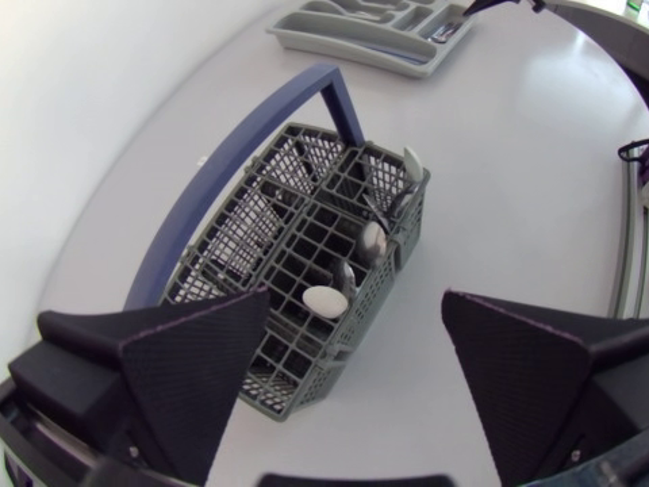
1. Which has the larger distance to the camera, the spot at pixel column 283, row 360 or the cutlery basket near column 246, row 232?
cutlery basket near column 246, row 232
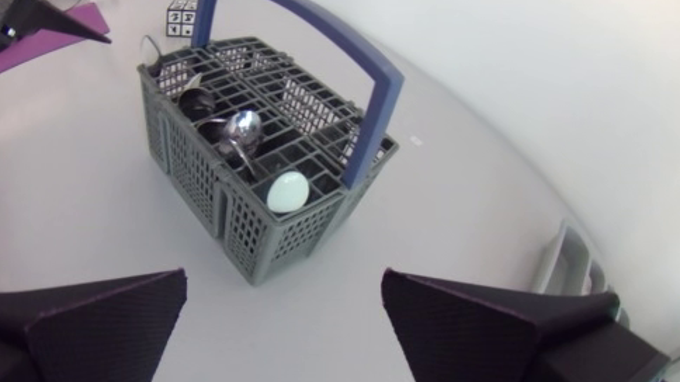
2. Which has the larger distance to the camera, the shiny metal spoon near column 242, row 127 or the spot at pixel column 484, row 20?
spot at pixel column 484, row 20
